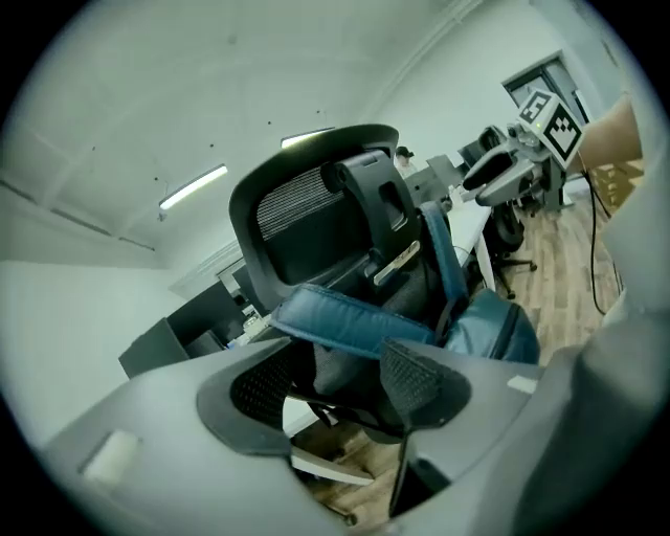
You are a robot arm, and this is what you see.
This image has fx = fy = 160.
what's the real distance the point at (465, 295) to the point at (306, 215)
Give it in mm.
301 millimeters
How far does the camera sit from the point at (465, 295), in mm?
239 millimeters
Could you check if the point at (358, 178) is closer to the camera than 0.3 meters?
Yes
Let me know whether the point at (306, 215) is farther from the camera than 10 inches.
No
